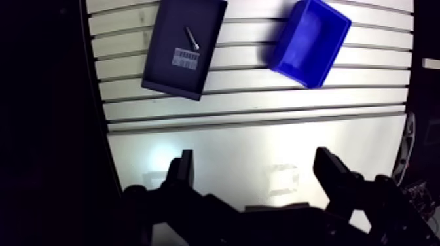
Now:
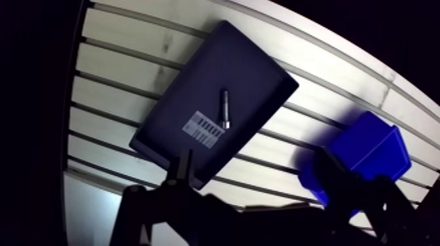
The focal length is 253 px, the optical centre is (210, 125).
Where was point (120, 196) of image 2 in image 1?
[150, 134]
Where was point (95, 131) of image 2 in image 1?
[119, 93]
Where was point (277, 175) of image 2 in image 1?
[253, 73]
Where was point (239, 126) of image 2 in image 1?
[207, 46]
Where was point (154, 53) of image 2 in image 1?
[137, 25]
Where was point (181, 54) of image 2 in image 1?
[151, 18]
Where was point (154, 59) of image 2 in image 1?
[139, 29]
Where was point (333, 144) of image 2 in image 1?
[282, 34]
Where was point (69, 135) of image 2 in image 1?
[103, 105]
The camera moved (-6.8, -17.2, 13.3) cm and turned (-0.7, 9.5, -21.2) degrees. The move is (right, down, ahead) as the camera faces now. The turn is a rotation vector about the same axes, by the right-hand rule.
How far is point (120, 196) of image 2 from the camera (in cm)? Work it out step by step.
Same point in image 1: (150, 134)
Lens distortion: too large to triangulate
Depth ≈ 39.3 cm
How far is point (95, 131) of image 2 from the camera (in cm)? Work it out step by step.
Same point in image 1: (119, 93)
Lens distortion: too large to triangulate
Depth ≈ 35.8 cm
